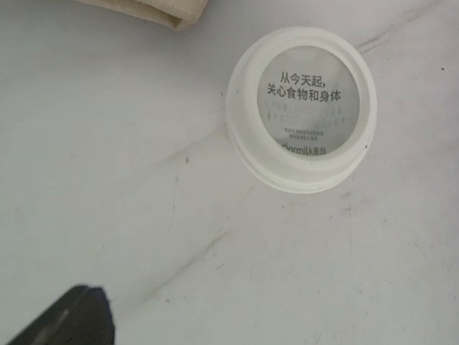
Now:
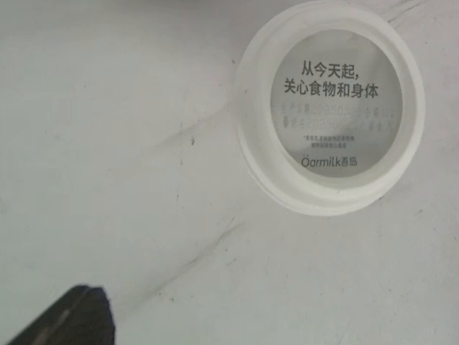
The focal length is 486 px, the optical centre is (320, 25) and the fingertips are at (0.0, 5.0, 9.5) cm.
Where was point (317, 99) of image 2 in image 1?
[293, 101]
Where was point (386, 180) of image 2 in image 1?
[350, 156]
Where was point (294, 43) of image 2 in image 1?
[274, 55]
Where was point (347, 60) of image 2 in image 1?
[315, 72]
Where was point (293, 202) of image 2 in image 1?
[276, 178]
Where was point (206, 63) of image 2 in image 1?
[199, 95]
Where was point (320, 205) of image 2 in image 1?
[298, 180]
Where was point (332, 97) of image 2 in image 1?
[305, 100]
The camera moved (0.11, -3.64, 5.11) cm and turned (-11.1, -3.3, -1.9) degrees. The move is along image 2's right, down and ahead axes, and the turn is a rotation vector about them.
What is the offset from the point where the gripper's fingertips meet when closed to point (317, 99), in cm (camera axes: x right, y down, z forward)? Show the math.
Same point in image 1: (293, 101)
Lens distortion: small
Corrected for the turn = (293, 101) rotated by (11.1, 3.3, 1.9) degrees = (320, 6)
Shift in y = 6 - 99 = -93 px
Pixels from centre = 6 - 25 = -19 px
Depth = (focal length · move down - pixels from centre · move ahead) / shift = (486 · (-3.64) - (-19) · 5.11) / (-93) = (-1769.04 - (-97.09)) / (-93) = -1671.95 / (-93) = 18.0 cm
Right of the camera = (x - centre x) · depth / focal length = (317 - 320) · 18.0 / 486 = -0.1 cm
Down from the camera = (y - centre y) · depth / focal length = (99 - 25) · 18.0 / 486 = 2.7 cm
From the fingertips = (right, down, depth) - fingertips = (-0.1, 2.7, 18.0) - (0.0, 5.0, 9.5) = (-0.1, -2.3, 8.5) cm
Between the fingers? no
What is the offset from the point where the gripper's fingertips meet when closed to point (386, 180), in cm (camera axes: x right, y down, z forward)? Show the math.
Same point in image 1: (350, 156)
Lens distortion: small
Corrected for the turn = (350, 156) rotated by (11.1, 3.3, 1.9) degrees = (374, 61)
Shift in y = 61 - 180 = -119 px
Pixels from centre = 61 - 25 = 36 px
Depth = (focal length · move down - pixels from centre · move ahead) / shift = (486 · (-3.64) - 36 · 5.11) / (-119) = (-1769.04 - 183.96) / (-119) = -1953 / (-119) = 16.4 cm
Right of the camera ≈ 2.2 cm
Down from the camera ≈ 4.9 cm
From the fingertips = (right, down, depth) - fingertips = (2.2, 4.9, 16.4) - (0.0, 5.0, 9.5) = (2.2, -0.1, 6.9) cm
Between the fingers? no
